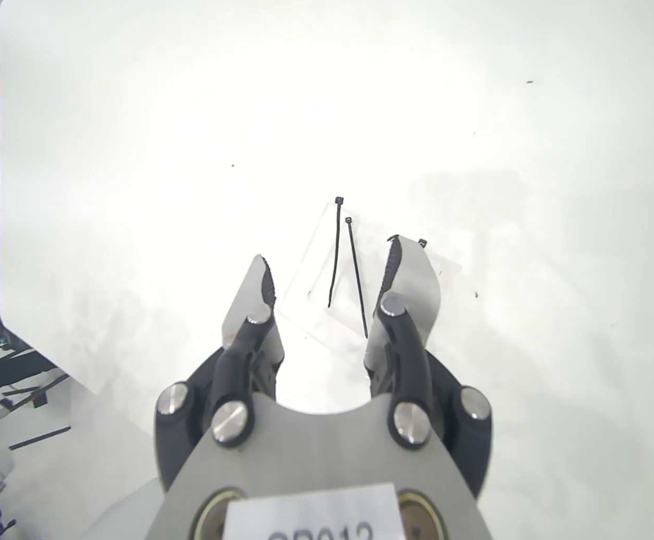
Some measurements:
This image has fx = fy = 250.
I'd like to know which is nearer the camera: the spot at pixel (410, 81) or the spot at pixel (147, 459).
spot at pixel (410, 81)
How much distance separates the camera from the spot at pixel (504, 157)? Report lengths in inches. Just the number.
5.8
Which is at a greater distance from the camera, the spot at pixel (65, 167) or the spot at pixel (245, 180)?
spot at pixel (65, 167)
How far is it from the spot at pixel (420, 212) over to the spot at pixel (245, 180)? Report lengths in inches. Just the number.
6.4
